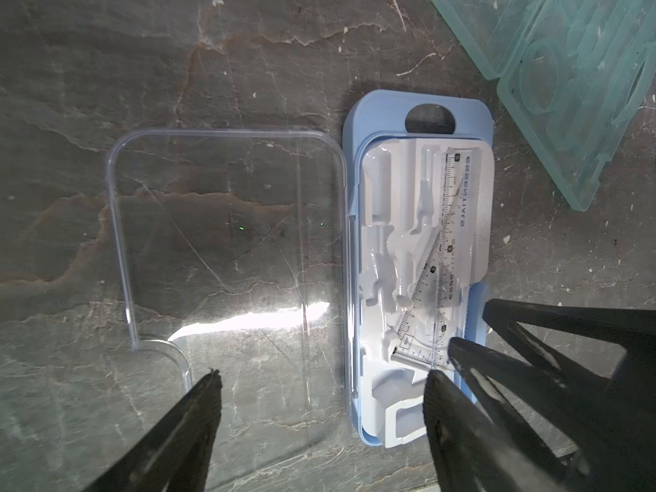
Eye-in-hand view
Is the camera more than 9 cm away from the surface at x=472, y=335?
Yes
